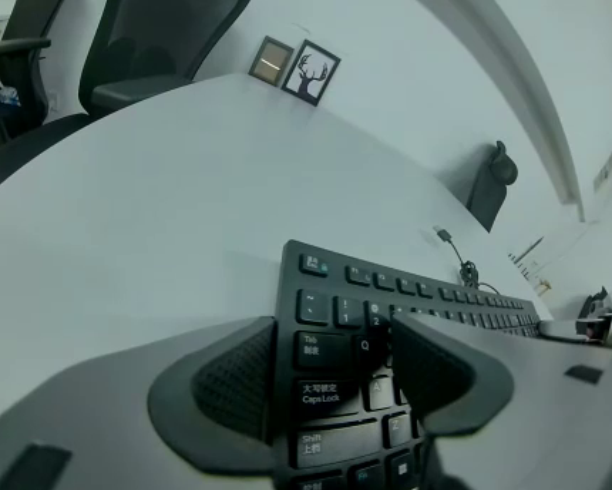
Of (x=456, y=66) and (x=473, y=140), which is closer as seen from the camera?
(x=456, y=66)

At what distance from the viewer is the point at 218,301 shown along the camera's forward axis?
11.1 cm

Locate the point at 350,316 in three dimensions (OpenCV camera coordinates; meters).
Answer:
(0.024, 0.040, 0.115)

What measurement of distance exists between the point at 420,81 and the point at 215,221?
3.085ft

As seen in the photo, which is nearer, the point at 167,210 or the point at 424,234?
the point at 167,210

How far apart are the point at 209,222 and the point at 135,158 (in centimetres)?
8.9

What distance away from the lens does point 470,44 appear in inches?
19.07

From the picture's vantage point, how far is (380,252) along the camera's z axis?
0.215 m

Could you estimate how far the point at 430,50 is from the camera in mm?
534

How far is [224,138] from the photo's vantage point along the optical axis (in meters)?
0.231

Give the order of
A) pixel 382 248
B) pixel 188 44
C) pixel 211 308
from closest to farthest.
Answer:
1. pixel 211 308
2. pixel 382 248
3. pixel 188 44

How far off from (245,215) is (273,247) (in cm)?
3.4

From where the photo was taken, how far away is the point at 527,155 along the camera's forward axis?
831mm

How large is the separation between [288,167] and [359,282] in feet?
0.596

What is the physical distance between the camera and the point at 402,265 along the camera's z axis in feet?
0.705

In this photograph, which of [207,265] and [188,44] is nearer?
[207,265]

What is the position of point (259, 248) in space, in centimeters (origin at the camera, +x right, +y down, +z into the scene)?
(-3.2, 0.3, 15.0)

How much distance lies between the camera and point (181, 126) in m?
0.208

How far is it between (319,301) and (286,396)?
0.050 meters

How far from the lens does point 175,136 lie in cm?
19.1

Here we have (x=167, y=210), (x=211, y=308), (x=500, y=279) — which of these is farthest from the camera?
(x=500, y=279)

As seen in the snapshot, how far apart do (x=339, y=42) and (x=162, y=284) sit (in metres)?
0.864

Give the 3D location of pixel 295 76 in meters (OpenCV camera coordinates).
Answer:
(-0.053, -0.593, 0.625)
